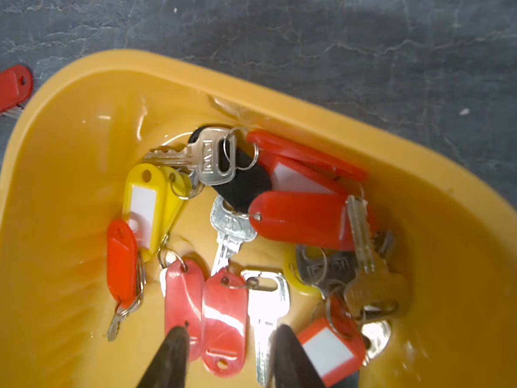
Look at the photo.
After a quarter turn to the right, which edge would the shallow mustard-yellow plastic storage box near (484, 360) be closer to, the bottom or top?
bottom
Imagine wiping the image blank with a sideways stroke beginning at the right border. Does the shallow mustard-yellow plastic storage box near (484, 360) vanish ahead of the centre point?
yes
